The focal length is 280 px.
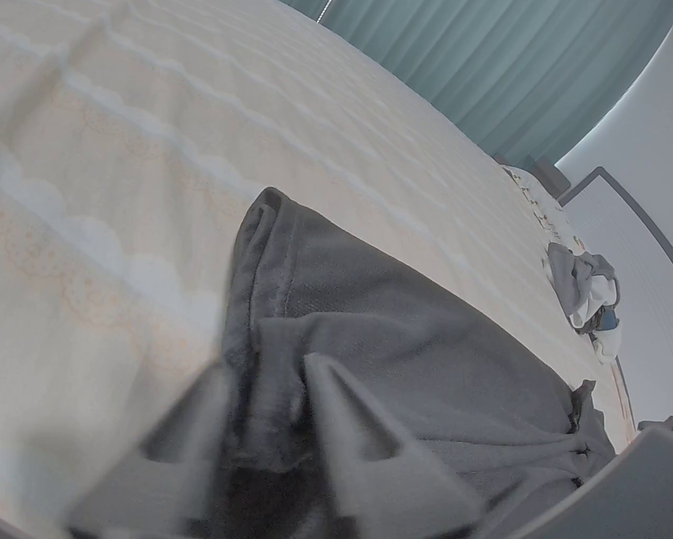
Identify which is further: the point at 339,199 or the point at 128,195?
the point at 339,199

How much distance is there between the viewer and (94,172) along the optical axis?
3.33 inches

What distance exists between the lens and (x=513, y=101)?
1.34 m

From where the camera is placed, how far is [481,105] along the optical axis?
1.39m

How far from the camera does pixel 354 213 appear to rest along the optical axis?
0.19 m

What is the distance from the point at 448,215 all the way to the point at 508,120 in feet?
5.44

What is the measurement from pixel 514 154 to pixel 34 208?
6.916 ft

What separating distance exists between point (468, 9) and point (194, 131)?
169.4cm

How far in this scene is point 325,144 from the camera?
0.22 m

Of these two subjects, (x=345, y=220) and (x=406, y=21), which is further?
(x=406, y=21)

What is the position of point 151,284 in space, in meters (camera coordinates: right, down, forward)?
(-0.066, 0.008, 0.086)

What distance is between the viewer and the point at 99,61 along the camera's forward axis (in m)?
0.10

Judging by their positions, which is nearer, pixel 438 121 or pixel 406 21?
pixel 438 121

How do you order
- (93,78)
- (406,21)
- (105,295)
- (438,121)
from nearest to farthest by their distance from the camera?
(105,295), (93,78), (438,121), (406,21)

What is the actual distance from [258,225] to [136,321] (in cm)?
7.1

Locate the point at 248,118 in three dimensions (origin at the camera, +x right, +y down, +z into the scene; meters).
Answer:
(-0.061, -0.109, 0.173)

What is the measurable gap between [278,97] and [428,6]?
1505 millimetres

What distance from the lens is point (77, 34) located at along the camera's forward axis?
0.10 metres

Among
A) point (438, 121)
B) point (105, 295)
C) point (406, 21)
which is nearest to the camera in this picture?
point (105, 295)

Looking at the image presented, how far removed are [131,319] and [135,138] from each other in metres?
0.10

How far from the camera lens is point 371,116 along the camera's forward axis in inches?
14.01

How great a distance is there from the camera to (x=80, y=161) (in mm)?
81

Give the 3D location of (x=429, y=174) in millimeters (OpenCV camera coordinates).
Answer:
(131, -124, 361)
